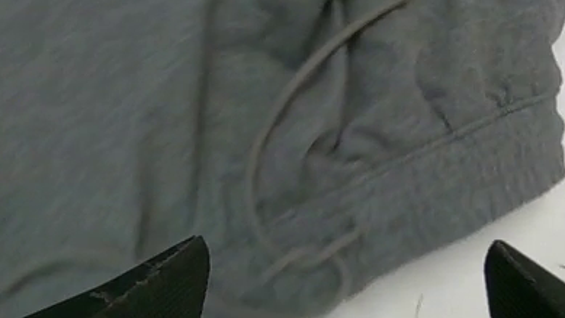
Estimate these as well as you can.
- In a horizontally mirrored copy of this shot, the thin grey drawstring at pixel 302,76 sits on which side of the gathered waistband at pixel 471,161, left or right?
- Right
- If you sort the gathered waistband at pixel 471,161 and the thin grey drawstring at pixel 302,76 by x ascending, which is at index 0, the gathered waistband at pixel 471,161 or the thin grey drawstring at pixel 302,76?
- The thin grey drawstring
